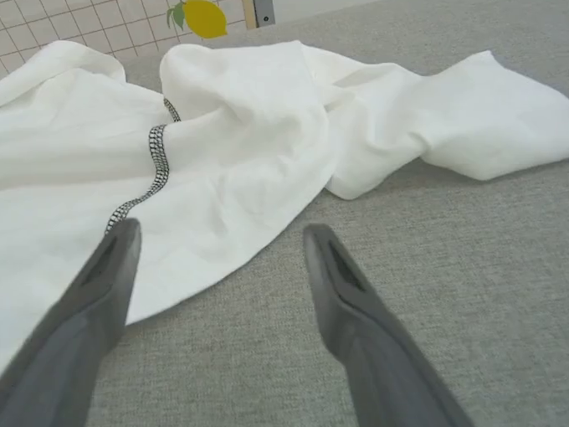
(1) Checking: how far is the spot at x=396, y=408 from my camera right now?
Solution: 68 mm.
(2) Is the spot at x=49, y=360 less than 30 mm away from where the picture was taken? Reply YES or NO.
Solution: NO.
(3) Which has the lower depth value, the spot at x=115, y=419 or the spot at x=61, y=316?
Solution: The spot at x=61, y=316.
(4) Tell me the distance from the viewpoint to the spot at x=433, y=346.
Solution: 151 mm.
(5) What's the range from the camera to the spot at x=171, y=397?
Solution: 146 mm.
